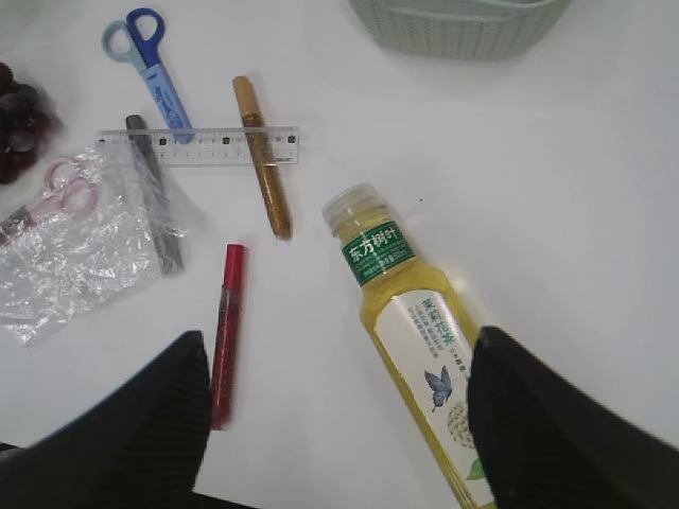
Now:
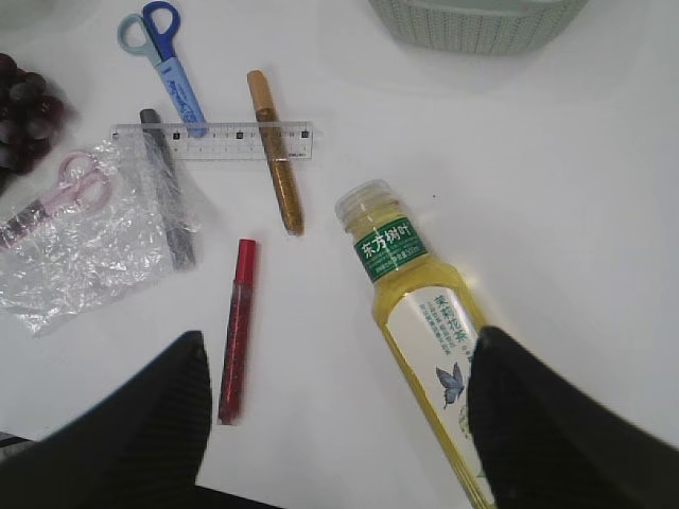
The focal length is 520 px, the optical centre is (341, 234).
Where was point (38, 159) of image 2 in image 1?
[23, 170]
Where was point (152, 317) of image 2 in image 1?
[141, 324]
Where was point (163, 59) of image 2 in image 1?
[149, 66]
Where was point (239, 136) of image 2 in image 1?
[225, 141]
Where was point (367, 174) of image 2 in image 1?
[354, 178]
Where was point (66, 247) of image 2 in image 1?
[52, 256]
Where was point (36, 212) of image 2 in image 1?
[20, 222]
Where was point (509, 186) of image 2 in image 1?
[494, 188]
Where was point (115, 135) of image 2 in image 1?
[100, 141]
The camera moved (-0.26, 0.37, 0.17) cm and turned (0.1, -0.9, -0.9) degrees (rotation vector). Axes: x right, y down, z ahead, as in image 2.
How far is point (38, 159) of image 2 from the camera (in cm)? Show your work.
Match in image 1: (23, 170)
Lens distortion: small
Corrected for the turn = (23, 170) rotated by (-0.1, 0.9, 0.9) degrees = (35, 167)
Disparity in y = 167 - 159 = 8 px, too small to triangulate
Depth by eye ≈ 43.5 cm
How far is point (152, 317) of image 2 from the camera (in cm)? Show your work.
Match in image 1: (141, 324)
Lens distortion: small
Corrected for the turn = (141, 324) rotated by (-0.1, 0.9, 0.9) degrees = (149, 321)
Disparity in y = 321 - 317 = 4 px, too small to triangulate
Depth by eye ≈ 39.7 cm
